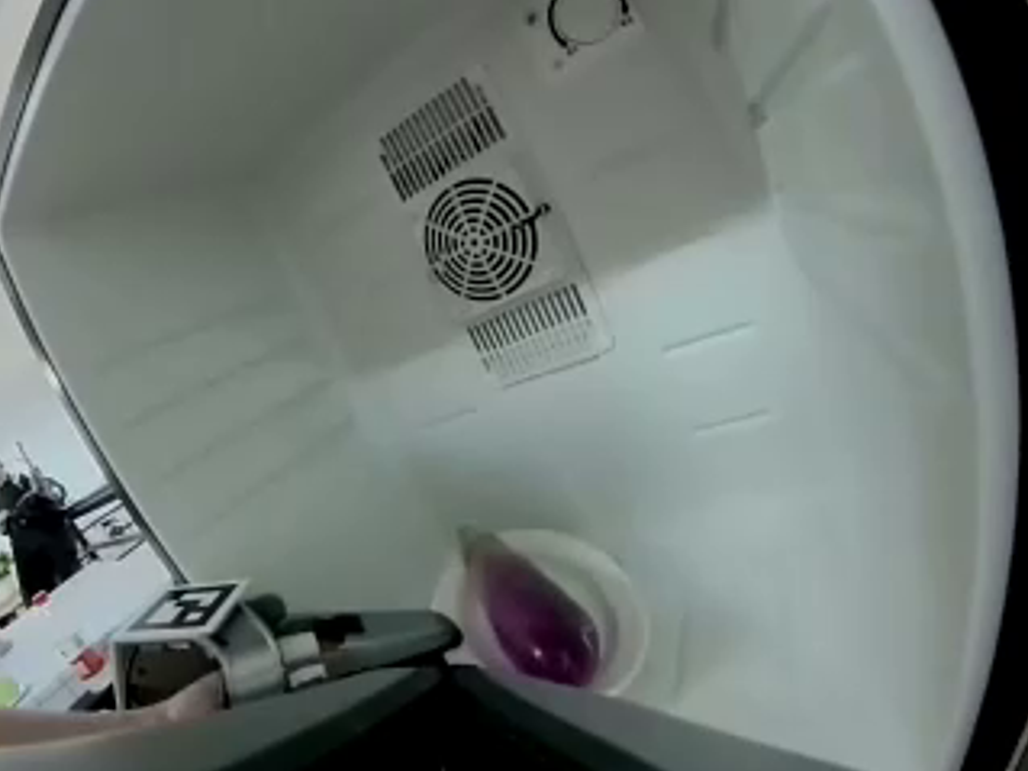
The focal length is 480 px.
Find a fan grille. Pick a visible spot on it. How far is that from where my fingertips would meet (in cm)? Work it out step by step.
Where the fingertips would meet: at (423, 673), depth ≈ 10.7 cm
Fan grille: at (484, 233), depth ≈ 30.7 cm
Forward = object depth - fingertip depth = 30.7 - 10.7 = 20.0 cm
Right of the fingertips ≈ 2.8 cm
Down from the fingertips ≈ -19.2 cm
Total distance = √(forward² + right² + down²) = √(20.0² + 2.8² + (-19.2)²) = 27.9 cm
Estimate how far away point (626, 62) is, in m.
0.222
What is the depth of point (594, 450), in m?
0.349
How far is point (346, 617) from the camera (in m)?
0.277
